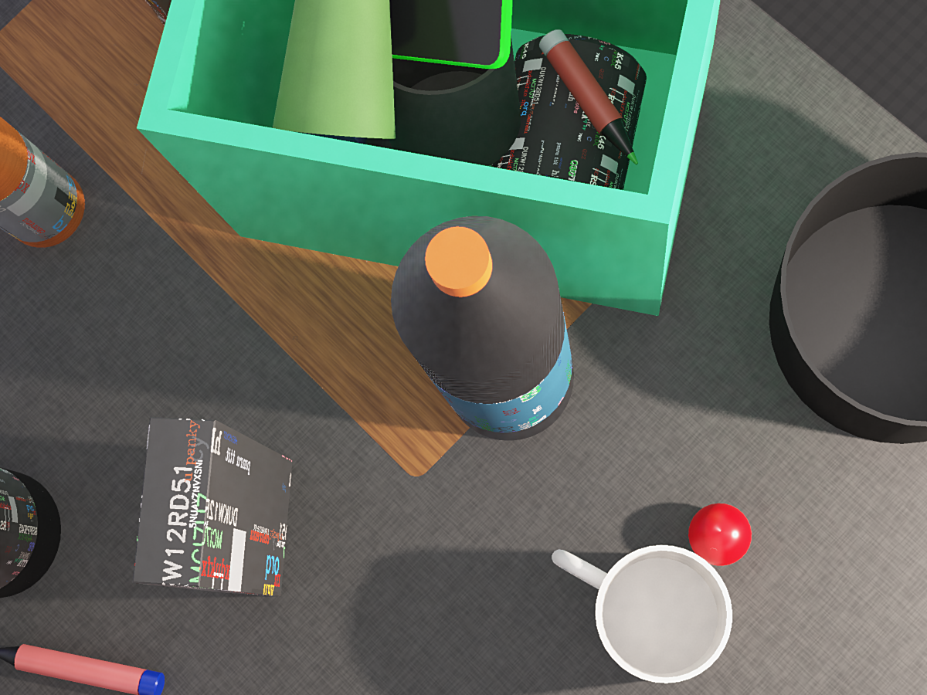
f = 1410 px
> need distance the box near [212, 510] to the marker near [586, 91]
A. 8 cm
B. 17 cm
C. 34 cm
C.
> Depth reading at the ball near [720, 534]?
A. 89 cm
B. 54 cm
A.
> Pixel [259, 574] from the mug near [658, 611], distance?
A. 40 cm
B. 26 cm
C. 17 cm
B.
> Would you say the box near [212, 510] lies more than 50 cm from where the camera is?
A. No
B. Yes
B.
